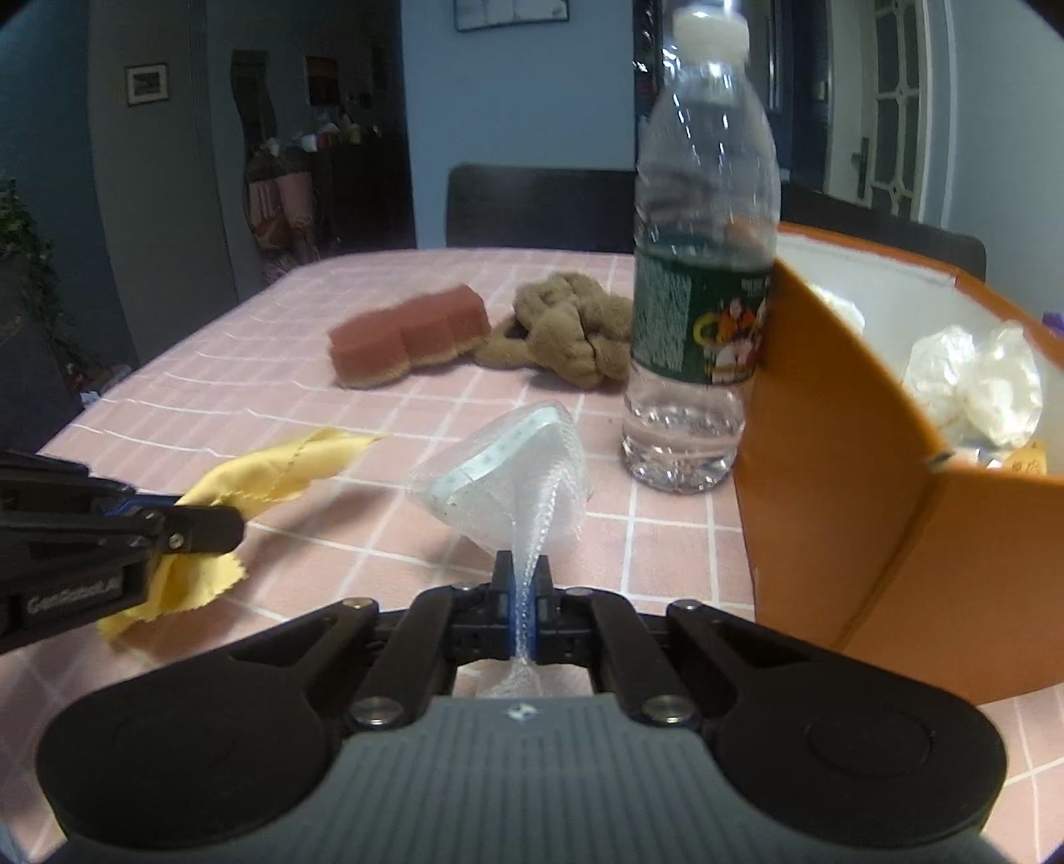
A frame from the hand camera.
1. With two side-by-side cameras at this spot, which would have the bigger pixel offset between views: the reddish sponge or the bottle at pixel (x=707, y=187)? Answer in JSON.
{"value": "the bottle"}
2. From the camera's view, the reddish sponge is on which side of the bottle at pixel (x=707, y=187): right or left? Answer in JSON.
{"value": "left"}
3. Would the bottle at pixel (x=707, y=187) lead if the bottle at pixel (x=707, y=187) and the reddish sponge got reeled in toward the camera together? Answer in JSON.
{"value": "yes"}
4. After img = np.fliplr(img), which side of the bottle at pixel (x=707, y=187) is the reddish sponge on, right or left? Answer in JSON.
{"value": "right"}
5. Which is safer from a crop that removes the top part of the photo, the reddish sponge or the bottle at pixel (x=707, y=187)? Answer in JSON.
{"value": "the reddish sponge"}
